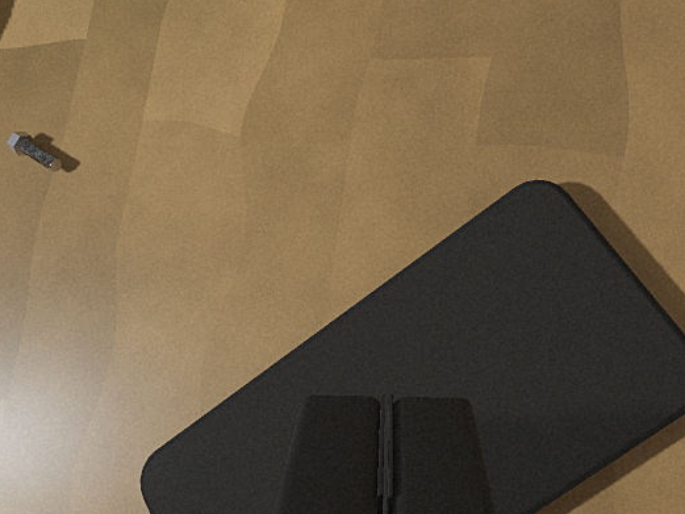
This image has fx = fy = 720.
From the look of it, the bolt at (29,149) is 26.8 cm from the camera.
The camera sees the spot at (526,86) at a depth of 21.6 cm.
Weighing the spot at (472,164) against the spot at (618,301) for camera distance, the nearer is the spot at (618,301).
Of the spot at (353,138) and the spot at (480,242), the one in front from the camera's view is the spot at (480,242).
The Euclidean distance from the spot at (547,463) to the bolt at (29,149) measures 20.8 cm.
Measured from the camera, the phone at (450,330) is 19.8 cm away.
The spot at (547,463) is at a depth of 18.1 cm.
